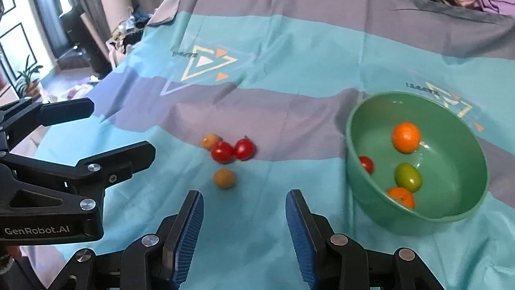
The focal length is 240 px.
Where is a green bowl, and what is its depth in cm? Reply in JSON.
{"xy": [443, 203], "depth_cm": 22.0}
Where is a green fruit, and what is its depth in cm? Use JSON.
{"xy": [407, 177], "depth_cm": 24.0}
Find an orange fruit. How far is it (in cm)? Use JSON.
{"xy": [405, 136], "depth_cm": 28.2}
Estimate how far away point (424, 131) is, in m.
0.28
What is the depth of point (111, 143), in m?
0.37
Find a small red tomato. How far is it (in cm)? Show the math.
Pixel: (223, 153)
Opposite edges: (212, 146), (233, 157)
Apparent span = √((233 − 212)² + (157 − 146)²) = 24 px
Physical span ≈ 3.3 cm
Depth = focal length × physical span / apparent span = 240 × 3.3 / 24 = 33.0 cm
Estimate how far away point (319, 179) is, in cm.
26.3
